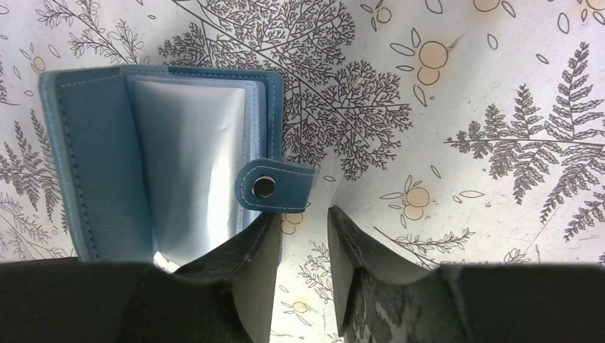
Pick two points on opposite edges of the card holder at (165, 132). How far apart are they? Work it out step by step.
Actual span ≈ 8.4 cm
Edges: (57, 172), (279, 155)
Span in pixels = √((279 - 57)² + (172 - 155)²) = 223 px
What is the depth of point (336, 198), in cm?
14.9
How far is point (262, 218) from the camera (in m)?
0.122
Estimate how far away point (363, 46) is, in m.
0.124
